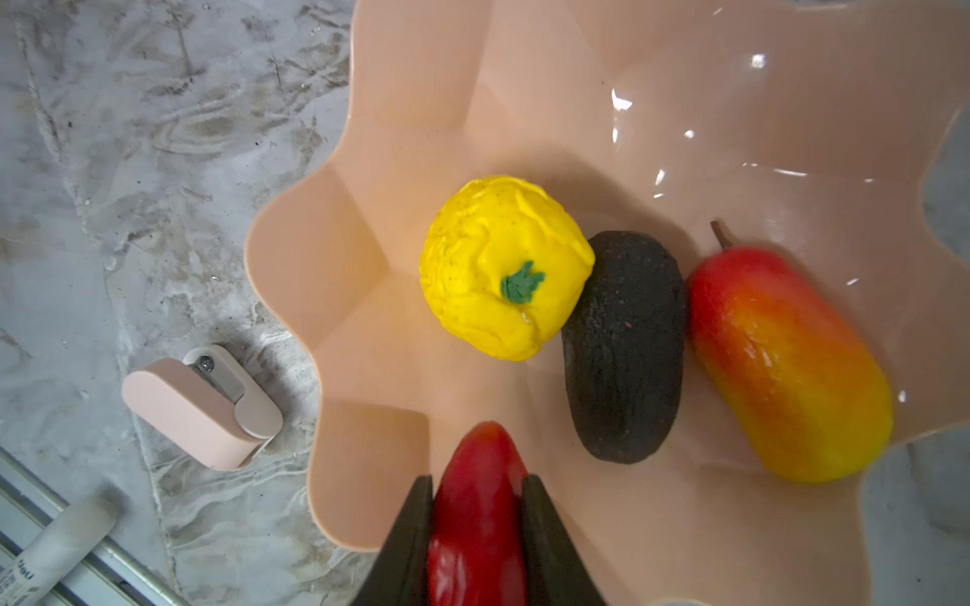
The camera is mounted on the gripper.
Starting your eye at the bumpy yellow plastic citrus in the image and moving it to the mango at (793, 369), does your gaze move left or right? Right.
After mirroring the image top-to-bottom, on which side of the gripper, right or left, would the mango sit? Right.
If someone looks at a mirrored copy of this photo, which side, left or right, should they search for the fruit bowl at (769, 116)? Left.
